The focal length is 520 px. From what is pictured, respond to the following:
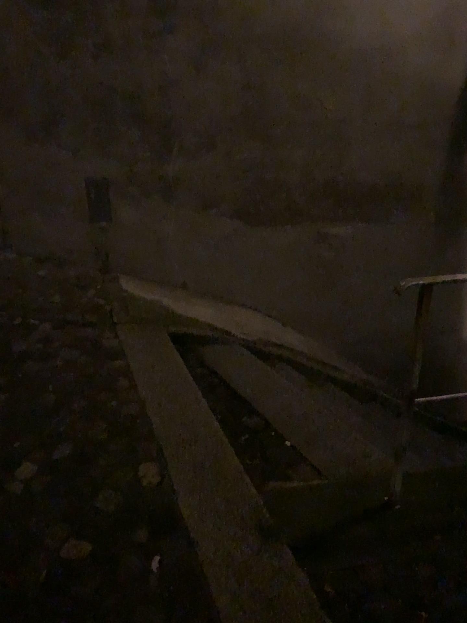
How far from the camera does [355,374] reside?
3.69 meters

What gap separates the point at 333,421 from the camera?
8.41ft

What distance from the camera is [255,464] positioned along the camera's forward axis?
215 centimetres

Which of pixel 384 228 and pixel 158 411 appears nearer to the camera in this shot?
pixel 158 411

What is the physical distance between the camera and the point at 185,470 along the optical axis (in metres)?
1.92

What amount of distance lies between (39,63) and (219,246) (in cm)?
163

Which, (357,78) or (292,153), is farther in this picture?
(292,153)

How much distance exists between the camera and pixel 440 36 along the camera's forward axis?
9.92 ft

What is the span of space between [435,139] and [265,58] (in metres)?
1.17

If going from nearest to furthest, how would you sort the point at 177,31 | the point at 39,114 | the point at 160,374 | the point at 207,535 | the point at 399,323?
the point at 207,535
the point at 160,374
the point at 177,31
the point at 39,114
the point at 399,323

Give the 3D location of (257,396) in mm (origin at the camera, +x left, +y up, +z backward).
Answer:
(-131, -475, -2670)

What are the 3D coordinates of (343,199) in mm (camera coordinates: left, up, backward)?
(-738, 702, -3457)

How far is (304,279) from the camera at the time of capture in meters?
3.70

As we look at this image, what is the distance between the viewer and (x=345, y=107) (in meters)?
3.21

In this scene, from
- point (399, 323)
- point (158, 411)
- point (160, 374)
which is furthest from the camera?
point (399, 323)

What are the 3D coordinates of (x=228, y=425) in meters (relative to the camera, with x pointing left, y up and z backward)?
(0.02, -0.56, -2.40)

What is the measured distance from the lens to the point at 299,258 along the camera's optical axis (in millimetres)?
3641

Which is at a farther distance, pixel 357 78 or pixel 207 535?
pixel 357 78

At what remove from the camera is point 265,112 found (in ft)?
10.7

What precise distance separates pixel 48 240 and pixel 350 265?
2131 millimetres

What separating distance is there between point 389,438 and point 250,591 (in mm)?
1438

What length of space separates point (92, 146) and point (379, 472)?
8.78ft

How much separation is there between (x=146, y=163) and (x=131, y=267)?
0.75m
